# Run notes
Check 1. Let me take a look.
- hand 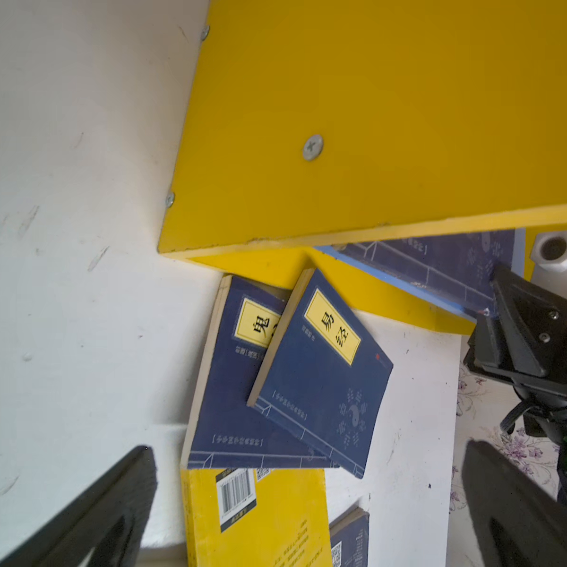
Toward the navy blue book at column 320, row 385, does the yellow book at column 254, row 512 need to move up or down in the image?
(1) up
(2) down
1
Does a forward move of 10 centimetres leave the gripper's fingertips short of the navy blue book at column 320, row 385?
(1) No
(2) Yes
2
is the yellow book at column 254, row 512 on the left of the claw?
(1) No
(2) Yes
2
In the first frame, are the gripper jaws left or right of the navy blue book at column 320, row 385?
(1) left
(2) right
1
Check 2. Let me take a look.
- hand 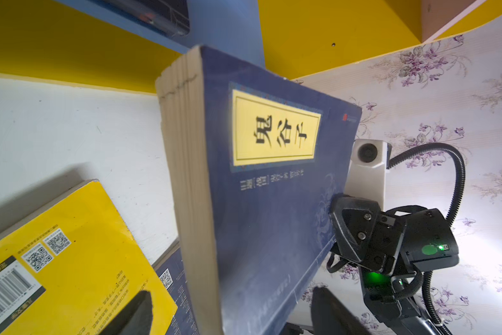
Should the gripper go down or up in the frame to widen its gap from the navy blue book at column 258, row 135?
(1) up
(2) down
2
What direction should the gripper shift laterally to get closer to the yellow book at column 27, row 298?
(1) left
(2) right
1
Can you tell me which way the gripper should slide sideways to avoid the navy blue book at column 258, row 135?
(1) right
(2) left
2
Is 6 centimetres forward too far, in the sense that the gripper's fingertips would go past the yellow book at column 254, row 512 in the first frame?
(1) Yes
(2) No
2
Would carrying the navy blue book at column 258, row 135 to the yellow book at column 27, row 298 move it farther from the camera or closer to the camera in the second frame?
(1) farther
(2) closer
1
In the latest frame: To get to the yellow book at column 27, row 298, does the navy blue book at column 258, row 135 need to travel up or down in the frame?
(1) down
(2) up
1
